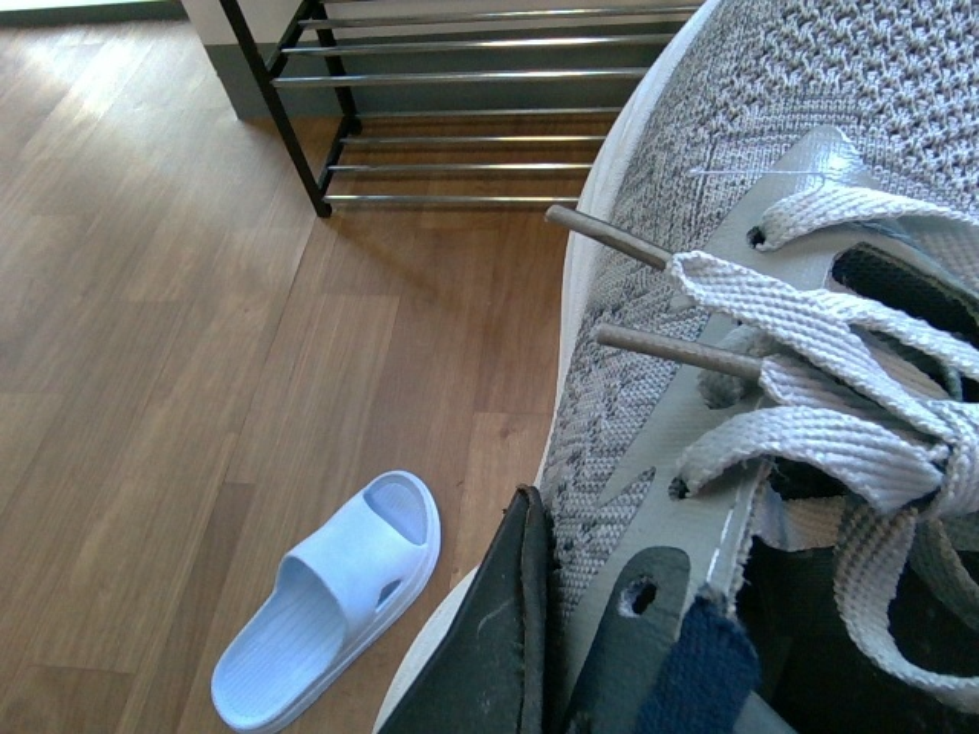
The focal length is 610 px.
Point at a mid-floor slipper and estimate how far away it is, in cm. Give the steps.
Pixel: (358, 572)
Edge pixels: (283, 561), (367, 646)
Span in the image = sqrt((367 - 283)^2 + (646 - 561)^2) = 120 px
Real span: about 10.4 cm
Depth = focal length * real span / span in the image = 610 * 10.4 / 120 = 52.9 cm
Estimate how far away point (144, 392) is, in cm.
71.7
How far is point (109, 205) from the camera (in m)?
0.918
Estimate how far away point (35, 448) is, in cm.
69.5
